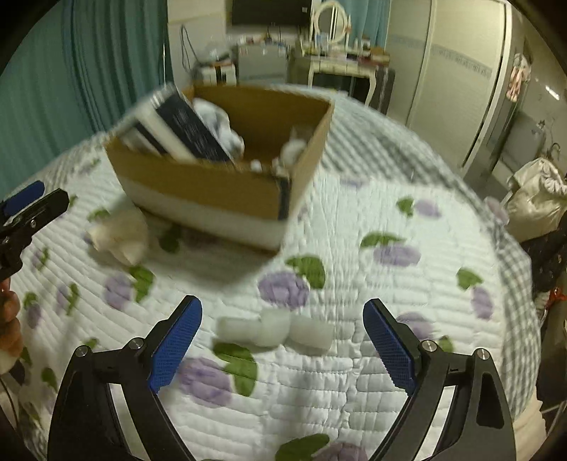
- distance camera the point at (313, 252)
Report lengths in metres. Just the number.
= 0.22
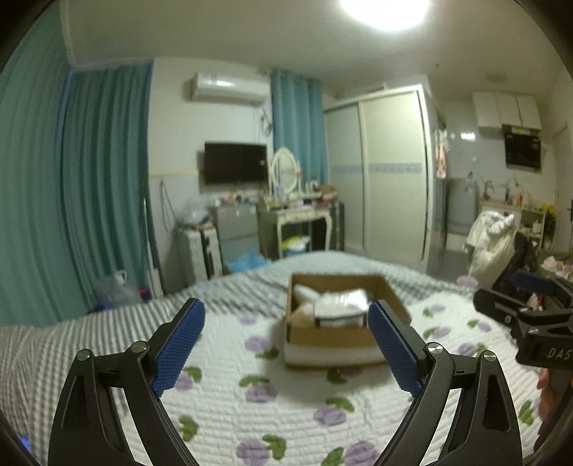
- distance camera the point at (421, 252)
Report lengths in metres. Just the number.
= 2.06
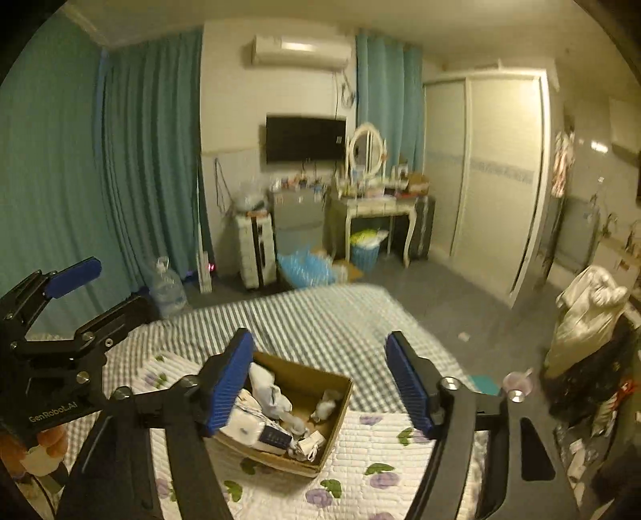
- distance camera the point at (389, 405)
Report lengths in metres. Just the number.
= 0.46
